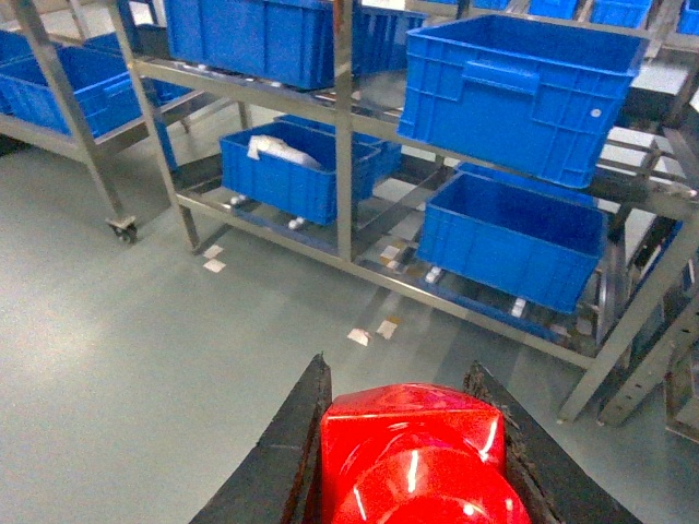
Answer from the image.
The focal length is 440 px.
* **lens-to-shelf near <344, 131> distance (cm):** 92.4
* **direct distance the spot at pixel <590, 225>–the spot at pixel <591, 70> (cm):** 72.1
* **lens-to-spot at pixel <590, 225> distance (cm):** 118.3
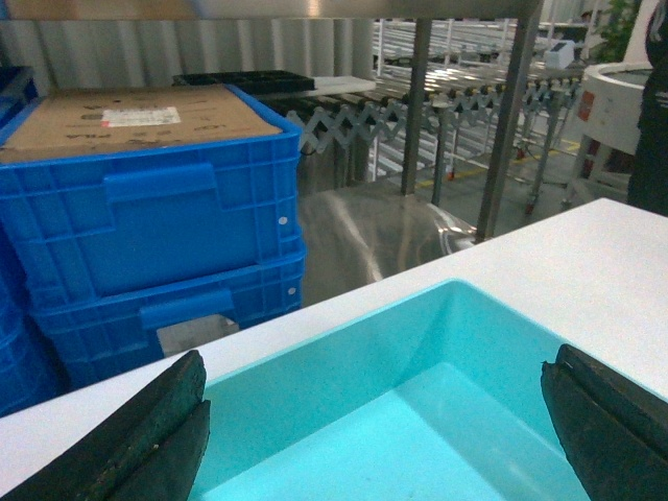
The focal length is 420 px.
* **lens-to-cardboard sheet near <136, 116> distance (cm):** 58.8
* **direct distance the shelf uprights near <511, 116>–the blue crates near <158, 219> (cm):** 94.5
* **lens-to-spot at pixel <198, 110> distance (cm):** 62.6
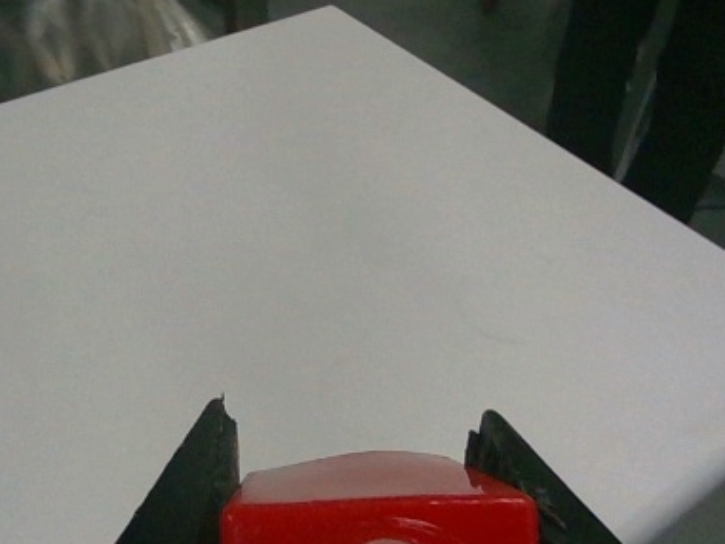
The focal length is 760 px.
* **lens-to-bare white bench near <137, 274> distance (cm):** 43.7
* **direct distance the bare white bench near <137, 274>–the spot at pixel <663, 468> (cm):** 29.2
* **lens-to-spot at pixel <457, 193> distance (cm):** 51.6
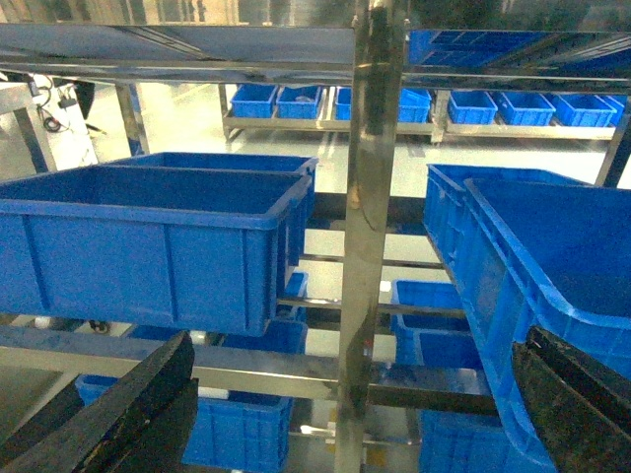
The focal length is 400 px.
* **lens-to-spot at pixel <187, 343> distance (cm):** 10.1
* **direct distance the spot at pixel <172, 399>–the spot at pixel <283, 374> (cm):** 41.6
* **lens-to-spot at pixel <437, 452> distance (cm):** 73.6
